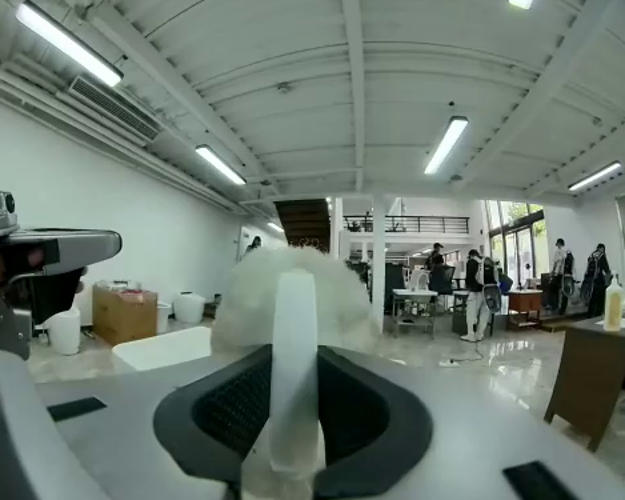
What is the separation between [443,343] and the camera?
2751 millimetres

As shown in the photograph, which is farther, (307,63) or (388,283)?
(388,283)

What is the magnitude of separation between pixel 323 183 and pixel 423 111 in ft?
7.720

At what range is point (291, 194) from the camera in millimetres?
4210

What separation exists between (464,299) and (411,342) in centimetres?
136.5

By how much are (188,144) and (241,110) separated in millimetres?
1051

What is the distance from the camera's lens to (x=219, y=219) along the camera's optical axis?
4512 mm

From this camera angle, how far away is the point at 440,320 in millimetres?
3588

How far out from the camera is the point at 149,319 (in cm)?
205.8

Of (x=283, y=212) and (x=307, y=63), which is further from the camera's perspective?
(x=283, y=212)

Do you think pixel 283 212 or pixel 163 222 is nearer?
pixel 163 222

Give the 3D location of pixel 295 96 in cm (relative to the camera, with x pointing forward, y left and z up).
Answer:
(186.8, 16.5, 166.3)

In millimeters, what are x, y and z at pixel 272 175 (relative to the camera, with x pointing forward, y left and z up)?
(3342, 686, 1305)

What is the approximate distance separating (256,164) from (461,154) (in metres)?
3.293

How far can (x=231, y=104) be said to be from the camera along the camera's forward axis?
192.9 cm

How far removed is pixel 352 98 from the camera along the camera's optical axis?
1.858 meters

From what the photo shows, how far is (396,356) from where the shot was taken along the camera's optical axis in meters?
2.401
